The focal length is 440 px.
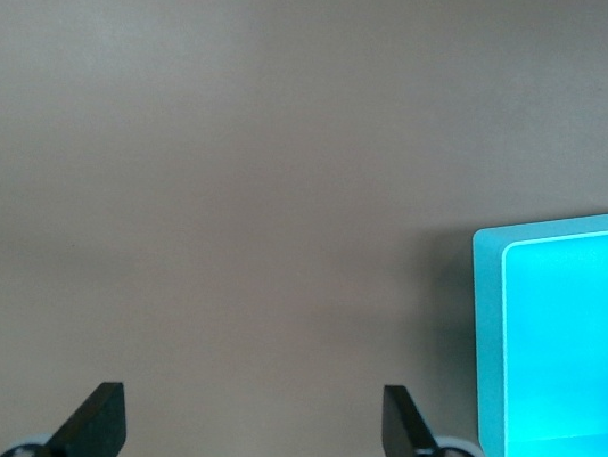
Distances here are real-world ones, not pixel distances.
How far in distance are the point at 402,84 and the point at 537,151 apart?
6.91 inches

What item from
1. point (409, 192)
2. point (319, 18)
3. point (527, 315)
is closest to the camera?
point (319, 18)

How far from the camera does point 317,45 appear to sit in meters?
0.485

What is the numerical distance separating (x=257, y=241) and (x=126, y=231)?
6.28 inches

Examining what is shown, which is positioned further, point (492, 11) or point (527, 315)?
point (527, 315)

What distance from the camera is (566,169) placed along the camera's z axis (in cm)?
52.0

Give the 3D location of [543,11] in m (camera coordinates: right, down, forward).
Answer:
(0.258, -0.233, 0.483)

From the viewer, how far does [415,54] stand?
49.0 centimetres

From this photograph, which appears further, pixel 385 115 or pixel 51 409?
pixel 51 409

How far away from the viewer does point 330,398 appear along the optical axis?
57.9 centimetres

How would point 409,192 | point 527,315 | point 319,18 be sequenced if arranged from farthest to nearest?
point 527,315 → point 409,192 → point 319,18

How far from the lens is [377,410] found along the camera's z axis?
1.915 ft

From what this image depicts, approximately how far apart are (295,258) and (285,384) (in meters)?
0.173

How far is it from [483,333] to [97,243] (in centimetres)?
47.9

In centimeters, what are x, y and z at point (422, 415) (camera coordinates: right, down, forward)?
(15.8, 24.9, 58.7)

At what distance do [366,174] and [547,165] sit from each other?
0.688 ft

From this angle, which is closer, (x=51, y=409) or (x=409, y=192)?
(x=409, y=192)

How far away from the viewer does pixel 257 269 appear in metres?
0.539

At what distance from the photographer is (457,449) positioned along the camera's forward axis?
0.109 metres

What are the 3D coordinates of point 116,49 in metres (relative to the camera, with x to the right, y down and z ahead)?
(-0.208, -0.199, 0.481)

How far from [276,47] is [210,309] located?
1.048ft

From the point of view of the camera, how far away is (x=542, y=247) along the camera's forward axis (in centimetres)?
53.9

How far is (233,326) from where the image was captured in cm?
55.4
